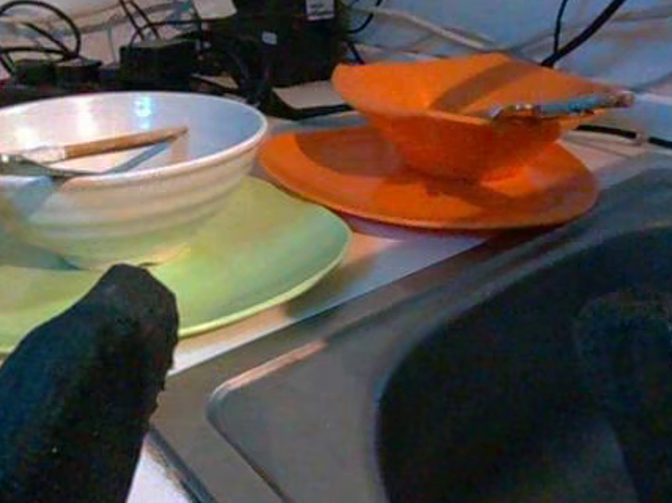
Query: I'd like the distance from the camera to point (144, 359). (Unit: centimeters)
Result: 8.4
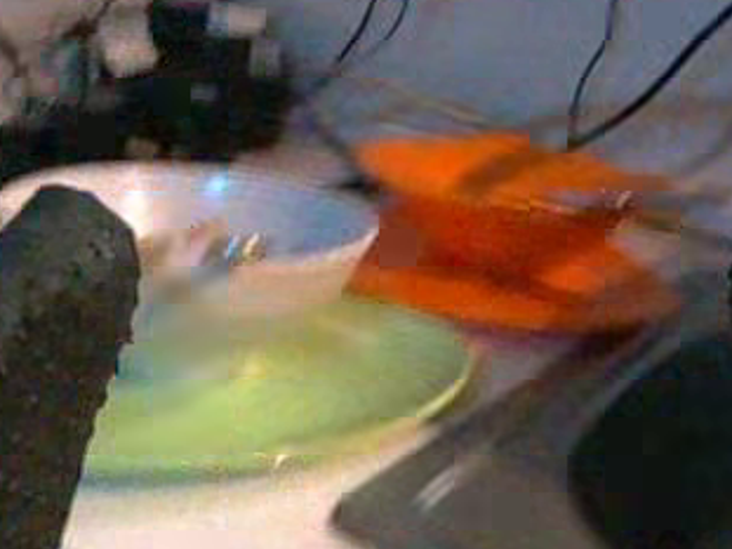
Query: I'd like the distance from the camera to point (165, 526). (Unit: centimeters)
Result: 30.7
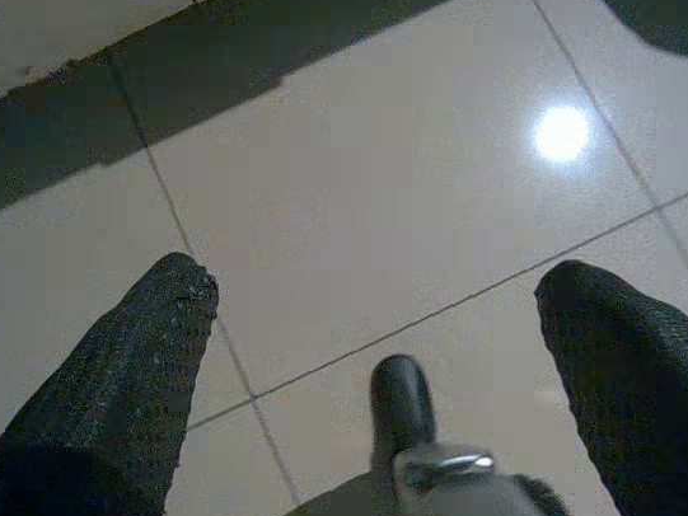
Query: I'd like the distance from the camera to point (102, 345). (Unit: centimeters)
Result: 7.1
